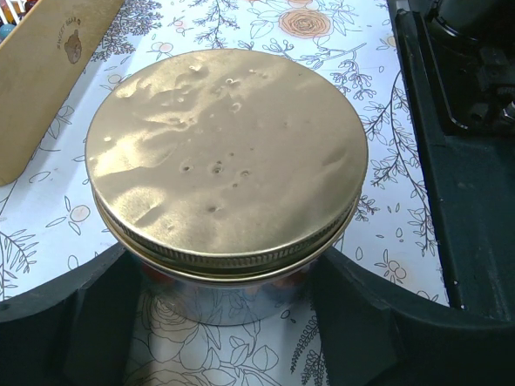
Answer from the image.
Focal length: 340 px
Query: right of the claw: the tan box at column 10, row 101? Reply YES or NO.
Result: NO
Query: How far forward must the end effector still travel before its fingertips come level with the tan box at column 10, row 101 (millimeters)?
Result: 58
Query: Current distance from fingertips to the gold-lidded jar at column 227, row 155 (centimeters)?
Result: 6.3
